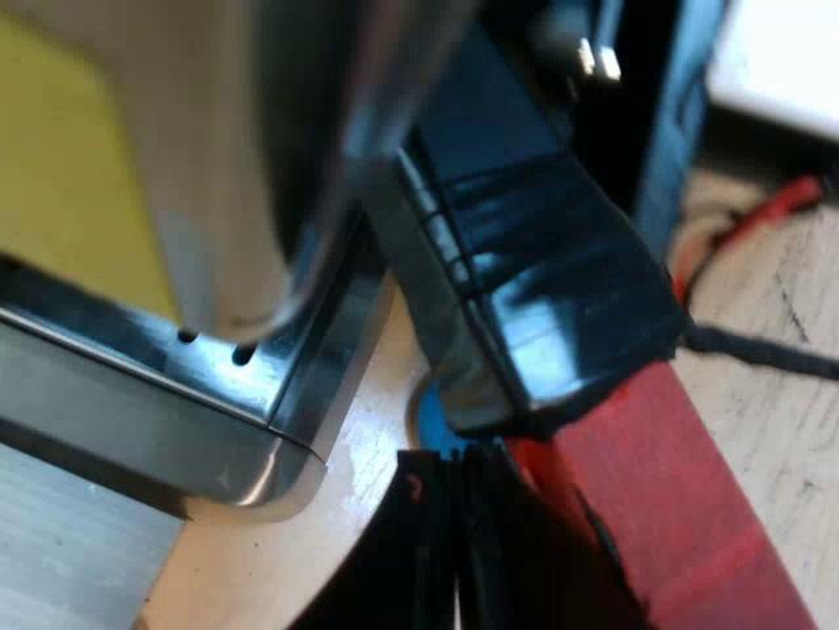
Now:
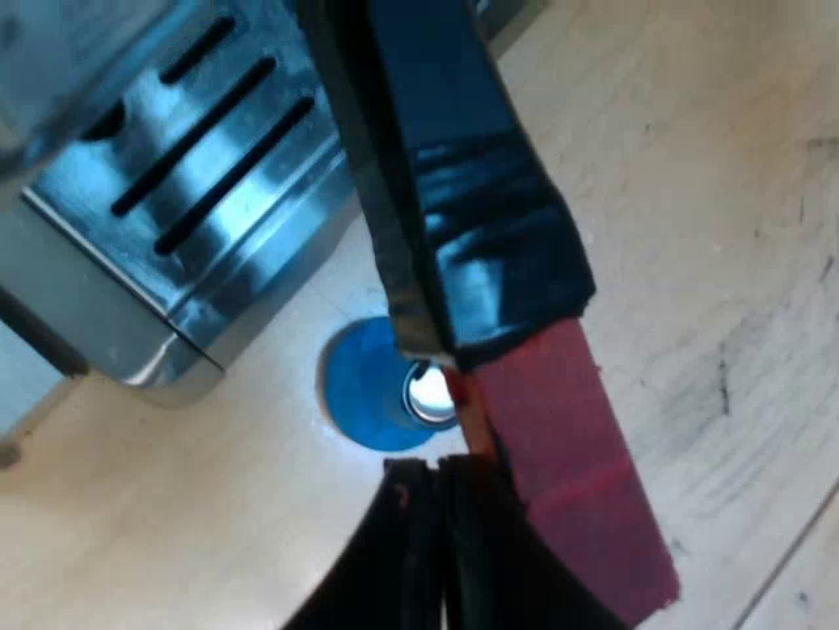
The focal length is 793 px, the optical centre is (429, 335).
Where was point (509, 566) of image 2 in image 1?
on the gripper
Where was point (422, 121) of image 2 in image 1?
moved
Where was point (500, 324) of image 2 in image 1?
moved
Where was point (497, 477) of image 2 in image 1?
on the gripper
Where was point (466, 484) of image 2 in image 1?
on the gripper
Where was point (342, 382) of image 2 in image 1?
[439, 440]
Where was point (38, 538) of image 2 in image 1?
out of view
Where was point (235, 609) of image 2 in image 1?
out of view
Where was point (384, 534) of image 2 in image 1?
on the gripper
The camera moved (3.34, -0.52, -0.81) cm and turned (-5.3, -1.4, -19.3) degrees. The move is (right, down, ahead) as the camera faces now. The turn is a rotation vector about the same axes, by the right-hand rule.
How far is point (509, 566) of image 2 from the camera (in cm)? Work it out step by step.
In image 1: it moves with the camera, so can't triangulate
Depth by eye ≈ 8.3 cm
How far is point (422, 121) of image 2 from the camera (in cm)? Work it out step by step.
In image 1: it moved, so can't triangulate
Depth by eye ≈ 10.9 cm
